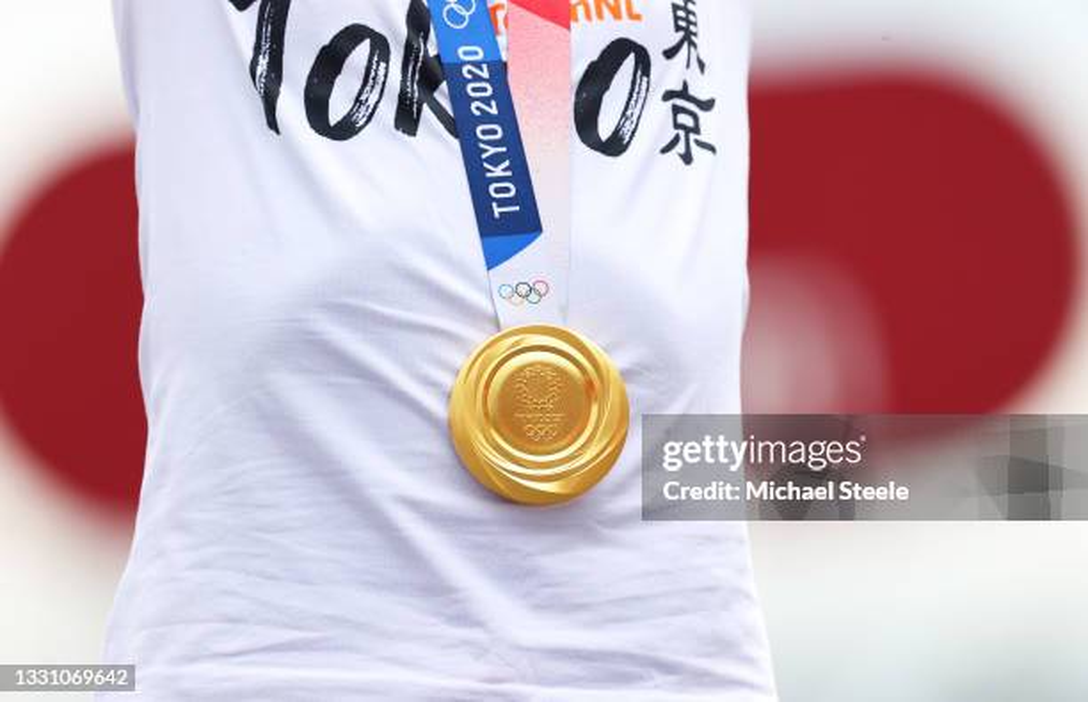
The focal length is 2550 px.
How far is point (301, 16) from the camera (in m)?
1.235
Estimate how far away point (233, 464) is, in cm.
120.7
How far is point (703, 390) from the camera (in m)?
1.271
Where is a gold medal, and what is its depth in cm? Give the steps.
Location: (539, 414)
Edges: (477, 349), (600, 478)
Apparent size = sqrt((600 - 477)^2 + (478 - 349)^2) = 178 px
Physical size ≈ 8.5 cm
Distance = focal length * physical size / apparent size = 2550 * 8.5 / 178 = 121.8 cm
